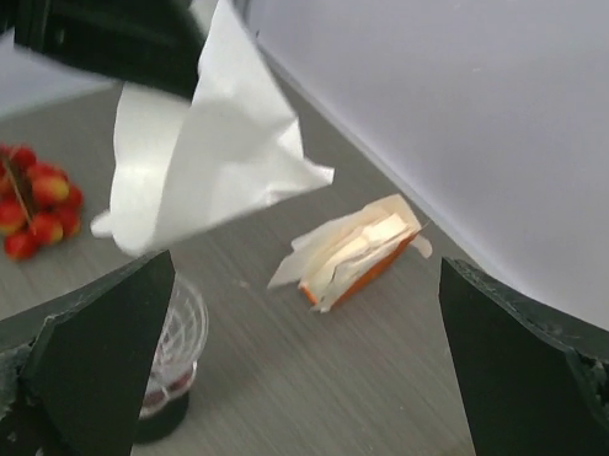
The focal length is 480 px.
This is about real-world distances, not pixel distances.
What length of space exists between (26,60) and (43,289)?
1.325ft

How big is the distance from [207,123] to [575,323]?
0.508 ft

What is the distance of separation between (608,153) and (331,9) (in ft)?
1.575

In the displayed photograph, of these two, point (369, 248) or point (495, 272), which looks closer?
point (369, 248)

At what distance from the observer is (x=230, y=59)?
200 mm

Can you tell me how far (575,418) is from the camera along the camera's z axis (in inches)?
2.93

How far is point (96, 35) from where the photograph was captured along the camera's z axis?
0.195 m

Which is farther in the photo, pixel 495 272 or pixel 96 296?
pixel 495 272

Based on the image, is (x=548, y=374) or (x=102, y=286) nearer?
(x=548, y=374)

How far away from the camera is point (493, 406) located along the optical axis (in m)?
0.107

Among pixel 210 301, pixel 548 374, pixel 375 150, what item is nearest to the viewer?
pixel 548 374

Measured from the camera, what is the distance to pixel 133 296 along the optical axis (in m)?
0.122

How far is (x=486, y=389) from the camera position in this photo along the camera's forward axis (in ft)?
0.363

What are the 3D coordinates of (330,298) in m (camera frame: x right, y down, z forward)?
(0.033, 0.090, 0.623)

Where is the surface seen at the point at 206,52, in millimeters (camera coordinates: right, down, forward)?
(-40, -71, 193)

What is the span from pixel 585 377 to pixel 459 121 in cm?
68.3

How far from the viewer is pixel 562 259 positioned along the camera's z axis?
26.53 inches

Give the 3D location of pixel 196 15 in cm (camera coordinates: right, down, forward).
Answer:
(-4.6, -9.1, 20.2)

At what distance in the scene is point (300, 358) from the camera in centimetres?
60.4

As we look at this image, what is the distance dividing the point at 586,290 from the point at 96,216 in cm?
68.6

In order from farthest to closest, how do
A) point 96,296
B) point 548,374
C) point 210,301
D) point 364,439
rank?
point 210,301, point 364,439, point 96,296, point 548,374

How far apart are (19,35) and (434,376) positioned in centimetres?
59.0

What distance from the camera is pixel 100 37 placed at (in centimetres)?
19.6
